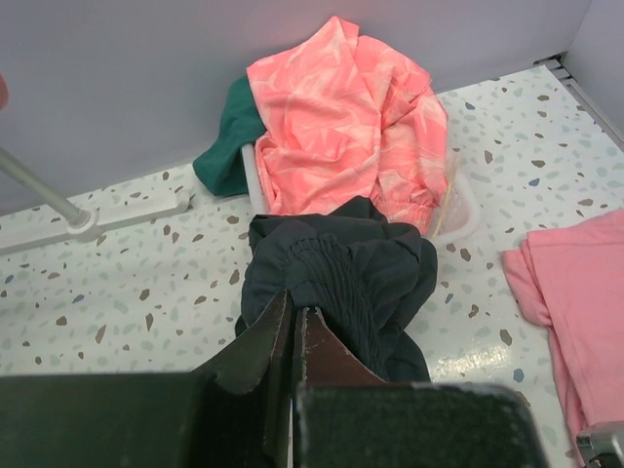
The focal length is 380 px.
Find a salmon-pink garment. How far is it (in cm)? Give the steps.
Position in the image: (354, 117)
Endpoints: (264, 124), (446, 124)
Apparent size = 446 - 264 = 182 px
True size: about 25.5 cm
Depth = focal length * true size / apparent size = 380 * 25.5 / 182 = 53.2 cm
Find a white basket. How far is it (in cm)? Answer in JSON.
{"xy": [460, 221], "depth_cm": 45.3}
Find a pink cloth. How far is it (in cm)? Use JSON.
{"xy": [564, 273], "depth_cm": 47.7}
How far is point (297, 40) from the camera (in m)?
0.585
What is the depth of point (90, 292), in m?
0.585
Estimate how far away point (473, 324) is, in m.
0.479
